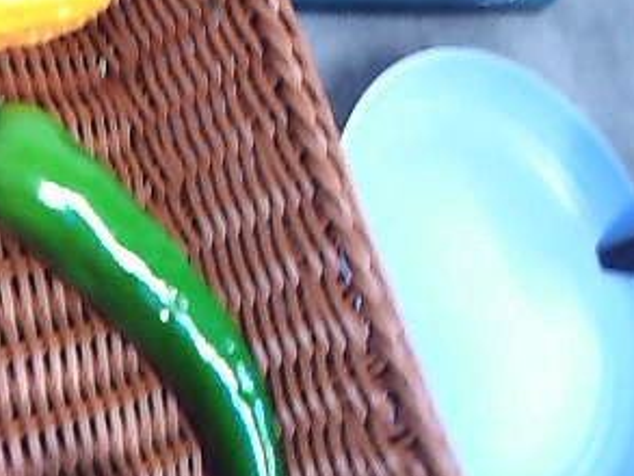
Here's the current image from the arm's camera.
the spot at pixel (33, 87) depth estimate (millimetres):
296
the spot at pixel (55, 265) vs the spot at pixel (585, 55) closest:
spot at pixel (55, 265)
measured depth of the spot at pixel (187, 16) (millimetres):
307
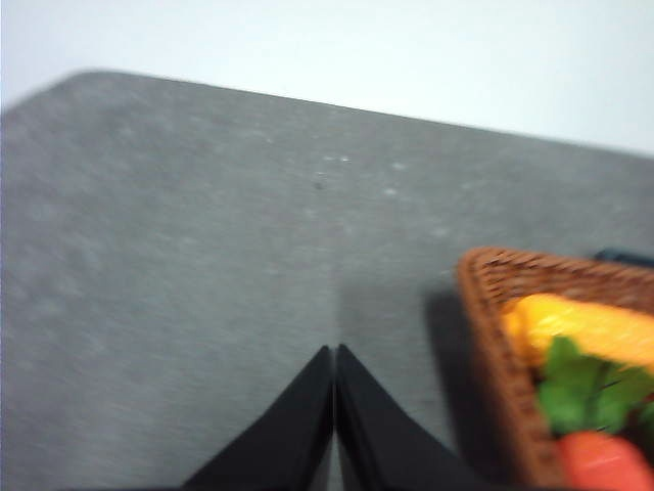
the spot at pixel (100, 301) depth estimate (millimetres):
294
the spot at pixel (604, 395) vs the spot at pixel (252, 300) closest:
spot at pixel (604, 395)
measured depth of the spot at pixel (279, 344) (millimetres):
291
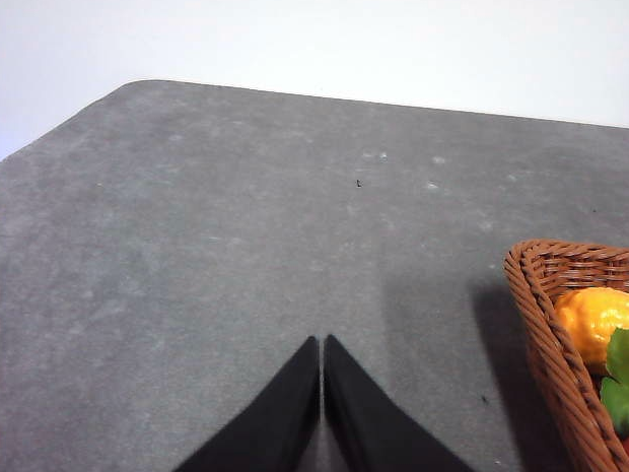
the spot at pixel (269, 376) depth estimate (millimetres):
266
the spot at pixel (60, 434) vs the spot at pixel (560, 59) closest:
spot at pixel (60, 434)
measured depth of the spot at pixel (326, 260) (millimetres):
365
